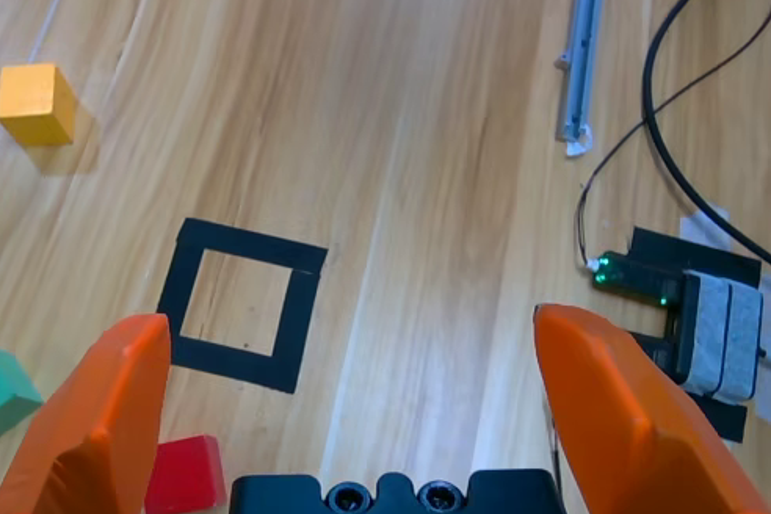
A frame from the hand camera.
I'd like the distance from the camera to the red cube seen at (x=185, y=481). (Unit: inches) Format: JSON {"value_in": 13.5}
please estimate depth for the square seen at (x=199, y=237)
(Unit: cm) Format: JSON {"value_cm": 42.7}
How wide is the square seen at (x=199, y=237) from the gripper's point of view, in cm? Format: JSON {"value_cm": 10.1}
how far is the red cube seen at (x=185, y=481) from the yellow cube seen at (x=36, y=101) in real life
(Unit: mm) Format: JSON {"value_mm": 271}
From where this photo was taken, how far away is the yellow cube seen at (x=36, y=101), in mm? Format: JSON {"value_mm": 413}
